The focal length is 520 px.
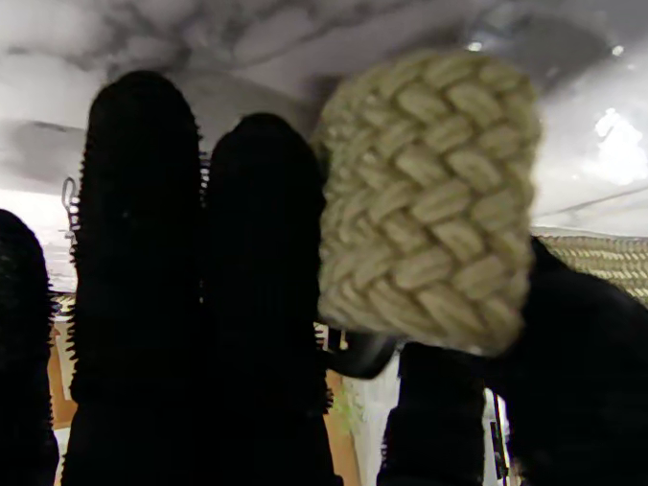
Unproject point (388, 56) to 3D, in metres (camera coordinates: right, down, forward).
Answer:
(0.009, -0.027, 0.077)

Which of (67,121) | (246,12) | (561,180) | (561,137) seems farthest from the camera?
(561,180)

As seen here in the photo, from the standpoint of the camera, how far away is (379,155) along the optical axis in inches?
2.74

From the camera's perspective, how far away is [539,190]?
0.156m

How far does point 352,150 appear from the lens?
72 millimetres

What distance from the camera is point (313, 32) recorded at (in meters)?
0.068

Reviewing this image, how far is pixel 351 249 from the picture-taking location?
0.230 feet

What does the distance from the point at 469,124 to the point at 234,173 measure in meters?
0.031

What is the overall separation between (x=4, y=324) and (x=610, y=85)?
0.377ft

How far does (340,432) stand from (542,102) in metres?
1.101

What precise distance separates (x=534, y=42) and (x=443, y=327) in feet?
0.140

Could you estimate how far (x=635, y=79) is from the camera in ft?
0.305

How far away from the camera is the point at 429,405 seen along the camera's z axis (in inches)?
4.79

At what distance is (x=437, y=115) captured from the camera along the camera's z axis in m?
0.066

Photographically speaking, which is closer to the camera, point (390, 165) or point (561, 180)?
point (390, 165)

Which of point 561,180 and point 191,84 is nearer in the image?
point 191,84

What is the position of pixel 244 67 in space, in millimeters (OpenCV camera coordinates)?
(-12, -25, 75)

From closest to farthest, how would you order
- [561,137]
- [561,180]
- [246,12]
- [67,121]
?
1. [246,12]
2. [67,121]
3. [561,137]
4. [561,180]

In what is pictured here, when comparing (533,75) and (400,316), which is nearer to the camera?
(400,316)

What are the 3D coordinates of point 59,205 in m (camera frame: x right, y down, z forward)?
(-0.069, -0.010, 0.128)

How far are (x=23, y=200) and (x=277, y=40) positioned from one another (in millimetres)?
88

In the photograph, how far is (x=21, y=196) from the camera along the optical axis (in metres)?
0.119

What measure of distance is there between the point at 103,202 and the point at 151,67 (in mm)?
21
